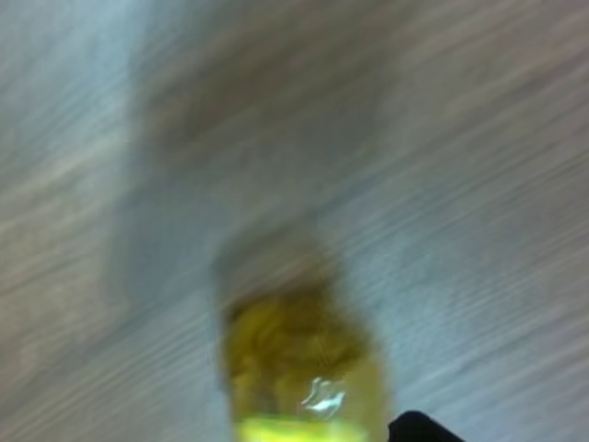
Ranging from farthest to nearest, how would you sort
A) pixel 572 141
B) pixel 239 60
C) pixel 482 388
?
pixel 482 388, pixel 572 141, pixel 239 60

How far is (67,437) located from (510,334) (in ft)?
0.66

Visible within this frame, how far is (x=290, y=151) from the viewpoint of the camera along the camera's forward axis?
0.693ft

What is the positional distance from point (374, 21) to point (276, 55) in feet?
0.11

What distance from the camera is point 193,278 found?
226mm

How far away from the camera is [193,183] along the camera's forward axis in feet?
0.69

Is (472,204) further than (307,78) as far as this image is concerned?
Yes

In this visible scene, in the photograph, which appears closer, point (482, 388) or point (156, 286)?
point (156, 286)

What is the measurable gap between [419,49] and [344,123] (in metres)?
0.04

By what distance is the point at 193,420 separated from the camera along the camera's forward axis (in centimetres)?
25.3

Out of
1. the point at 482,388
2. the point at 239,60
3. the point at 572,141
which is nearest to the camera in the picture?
the point at 239,60

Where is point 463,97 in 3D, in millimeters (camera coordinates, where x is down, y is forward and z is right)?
(-43, 213, 58)

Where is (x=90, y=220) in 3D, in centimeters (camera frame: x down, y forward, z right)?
(0.0, 21.0, -7.9)

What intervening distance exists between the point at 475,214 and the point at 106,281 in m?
0.15

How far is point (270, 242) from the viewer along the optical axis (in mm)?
224

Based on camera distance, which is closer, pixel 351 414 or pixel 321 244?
pixel 351 414

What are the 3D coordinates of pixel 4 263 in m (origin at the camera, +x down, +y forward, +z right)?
(0.017, 0.212, -0.116)

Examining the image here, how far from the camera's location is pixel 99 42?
0.19m

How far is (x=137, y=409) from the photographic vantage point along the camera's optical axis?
248mm

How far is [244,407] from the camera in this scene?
0.21 metres

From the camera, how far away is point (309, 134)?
21.0 cm

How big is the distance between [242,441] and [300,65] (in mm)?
136

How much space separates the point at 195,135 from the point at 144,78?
0.03 m
